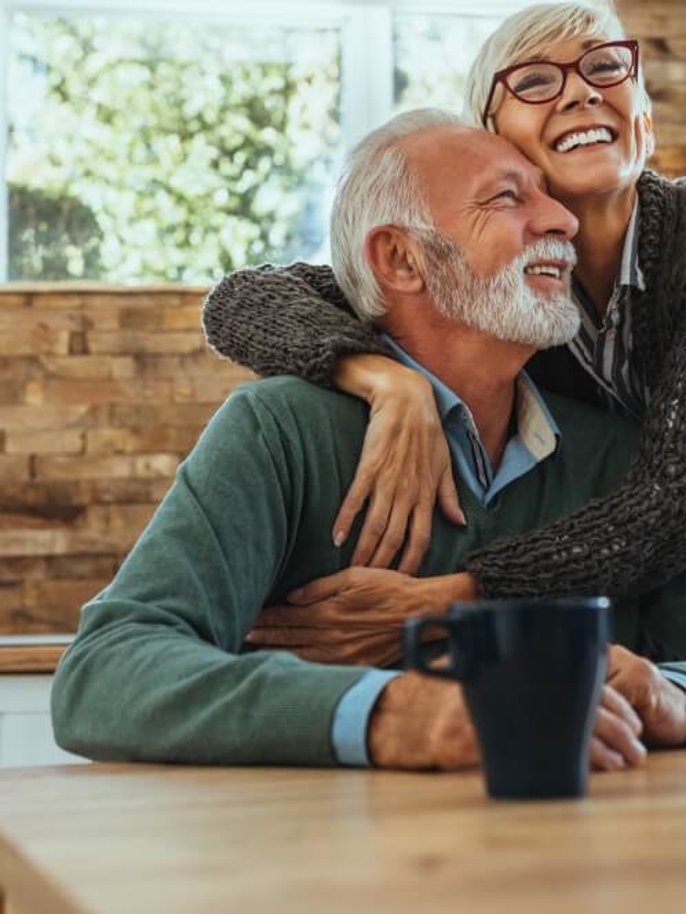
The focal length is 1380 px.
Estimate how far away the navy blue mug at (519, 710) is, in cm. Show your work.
Edges: (405, 665), (607, 665)
Actual size ≈ 10.6 cm
Apparent size = 607 − 405 = 202 px
Depth = focal length × actual size ÷ apparent size = 1380 × 10.6 ÷ 202 = 72.4 cm
